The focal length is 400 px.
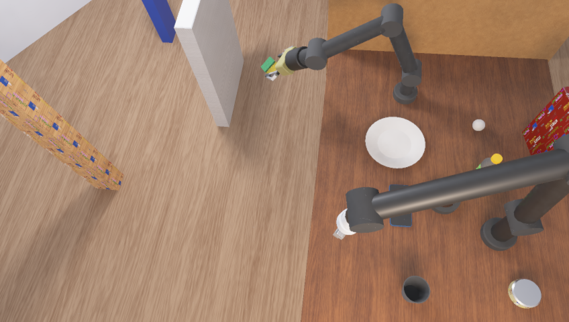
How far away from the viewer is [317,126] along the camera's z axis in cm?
258.8

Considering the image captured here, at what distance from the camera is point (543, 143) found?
4.423 ft

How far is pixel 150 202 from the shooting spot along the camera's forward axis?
244.0 cm

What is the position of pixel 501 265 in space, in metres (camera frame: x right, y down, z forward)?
(0.692, 0.335, 1.274)

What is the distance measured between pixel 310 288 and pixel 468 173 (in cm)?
65.6

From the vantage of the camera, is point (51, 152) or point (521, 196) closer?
point (521, 196)

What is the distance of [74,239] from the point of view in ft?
7.780

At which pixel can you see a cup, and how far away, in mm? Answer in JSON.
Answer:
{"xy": [415, 290], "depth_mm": 1257}

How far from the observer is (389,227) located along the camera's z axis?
135.5 cm

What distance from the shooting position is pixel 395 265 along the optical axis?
129.9cm

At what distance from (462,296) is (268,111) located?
68.52 inches

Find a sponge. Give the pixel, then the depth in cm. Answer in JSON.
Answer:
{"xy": [269, 66], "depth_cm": 153.3}

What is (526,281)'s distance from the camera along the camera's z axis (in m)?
1.215

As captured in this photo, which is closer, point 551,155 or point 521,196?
point 551,155

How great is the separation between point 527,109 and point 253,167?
149.8 cm

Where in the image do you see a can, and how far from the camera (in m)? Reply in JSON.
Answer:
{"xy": [525, 293], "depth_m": 1.201}

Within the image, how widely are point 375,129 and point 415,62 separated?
275 mm

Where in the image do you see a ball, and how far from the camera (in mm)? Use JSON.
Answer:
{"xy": [478, 125], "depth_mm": 1457}

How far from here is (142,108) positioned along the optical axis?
2754mm

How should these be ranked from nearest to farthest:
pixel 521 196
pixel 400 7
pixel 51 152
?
1. pixel 400 7
2. pixel 521 196
3. pixel 51 152

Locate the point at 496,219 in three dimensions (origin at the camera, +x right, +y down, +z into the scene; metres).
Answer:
(0.692, 0.190, 1.306)
